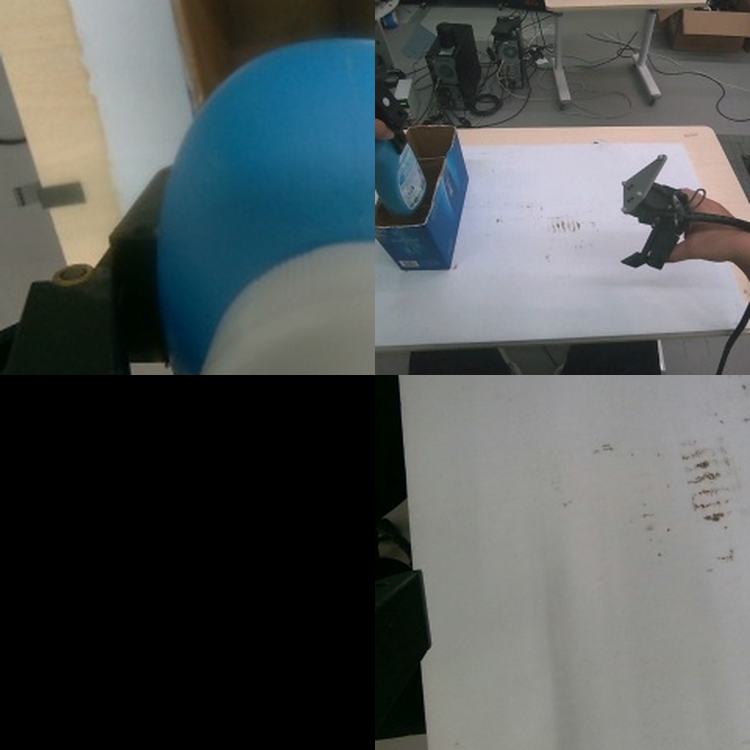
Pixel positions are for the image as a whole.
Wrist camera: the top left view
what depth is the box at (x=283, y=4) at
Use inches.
It's about 13.0in away.
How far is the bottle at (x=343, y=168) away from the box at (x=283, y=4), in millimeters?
My estimate is 298mm.
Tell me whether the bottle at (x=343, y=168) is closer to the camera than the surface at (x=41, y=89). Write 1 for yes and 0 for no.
1
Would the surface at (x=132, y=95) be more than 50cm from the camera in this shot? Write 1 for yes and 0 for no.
0
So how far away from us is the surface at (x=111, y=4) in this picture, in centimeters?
Estimated at 37.1cm.
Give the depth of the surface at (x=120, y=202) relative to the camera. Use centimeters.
The surface at (x=120, y=202) sits about 42.8cm away.
